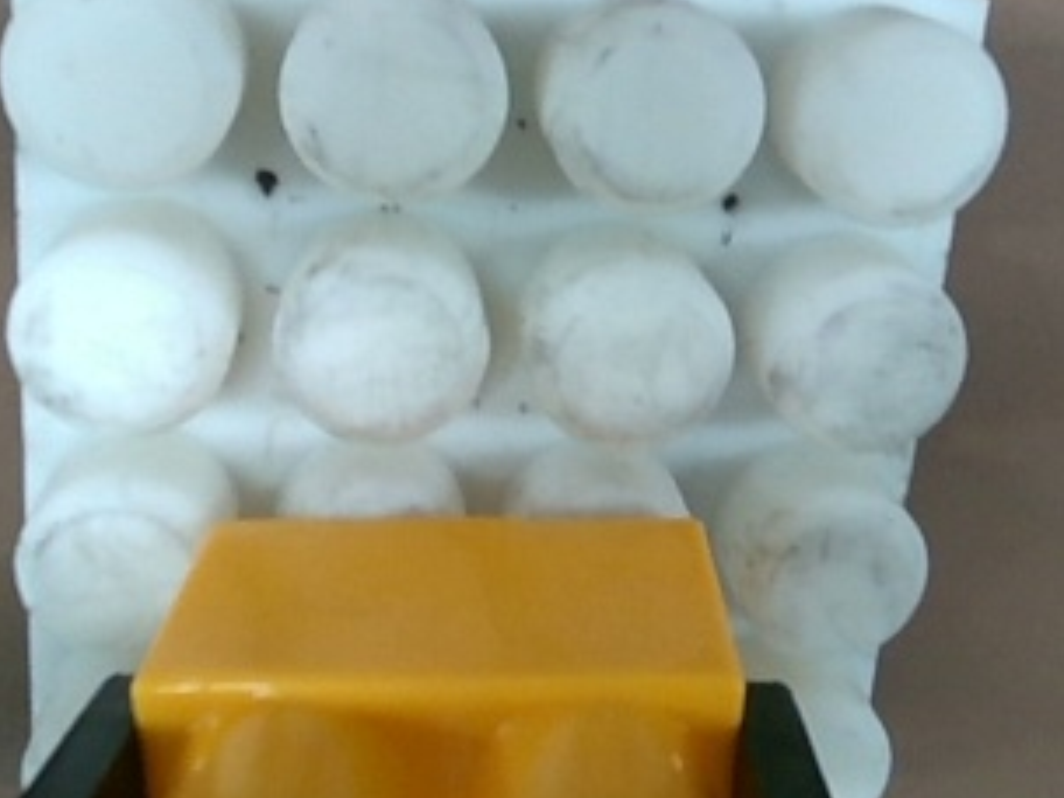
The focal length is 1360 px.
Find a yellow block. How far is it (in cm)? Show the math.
Location: (442, 775)
Endpoints: (149, 784), (736, 772)
Apparent size = √((736 - 149)² + (784 - 772)²) = 587 px
Physical size ≈ 5.9 cm
Distance from the camera = focal length × physical size / apparent size = 1360 × 5.9 / 587 = 13.7 cm
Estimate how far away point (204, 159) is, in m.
0.165
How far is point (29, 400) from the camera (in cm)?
18.5
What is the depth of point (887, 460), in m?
0.203
